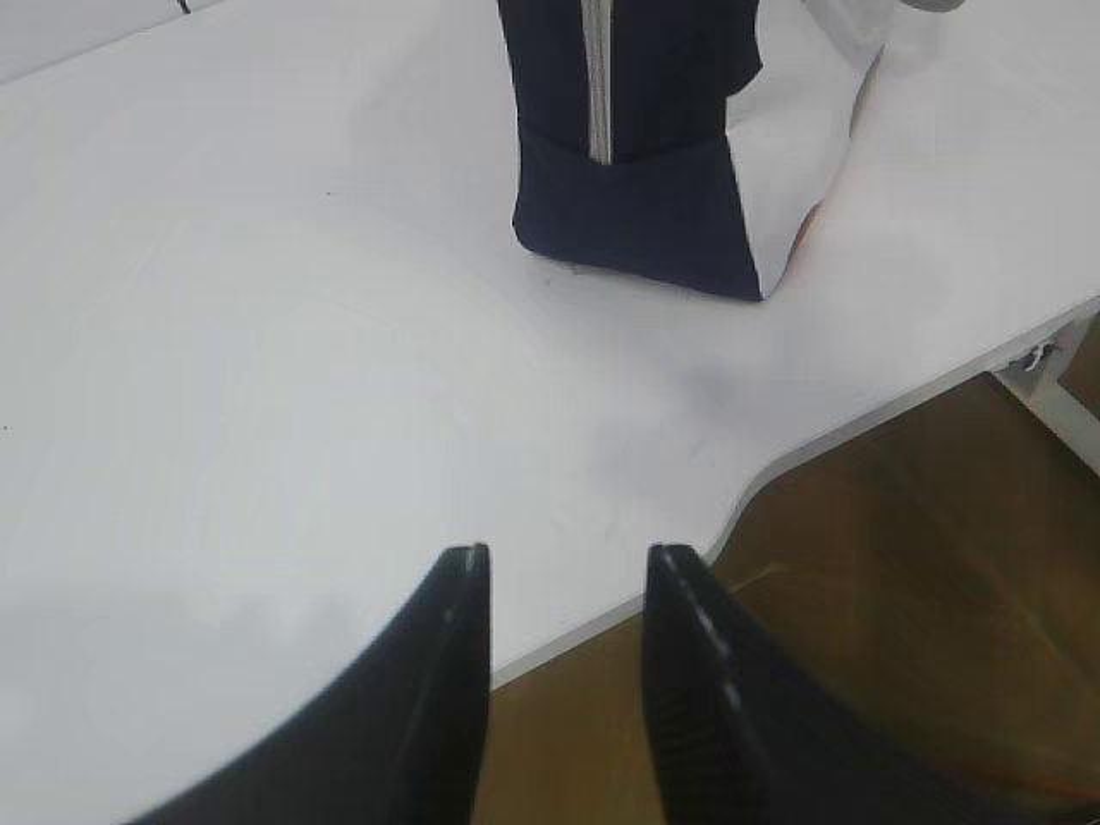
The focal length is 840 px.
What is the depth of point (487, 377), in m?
0.419
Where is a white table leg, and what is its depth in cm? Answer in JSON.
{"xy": [1068, 413], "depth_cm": 119.9}
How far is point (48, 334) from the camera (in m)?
0.490
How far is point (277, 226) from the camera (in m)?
0.515
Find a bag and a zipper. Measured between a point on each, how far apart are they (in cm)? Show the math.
Bag: at (684, 124), depth ≈ 34.5 cm
Zipper: at (602, 145), depth ≈ 35.9 cm
Gap across the image ≈ 3.3 cm
Depth gap = 35.9 - 34.5 = 1.4 cm
Straight-line distance = sqrt(gap across the image^2 + depth gap^2) = sqrt(3.3^2 + 1.4^2) = 3.6 cm
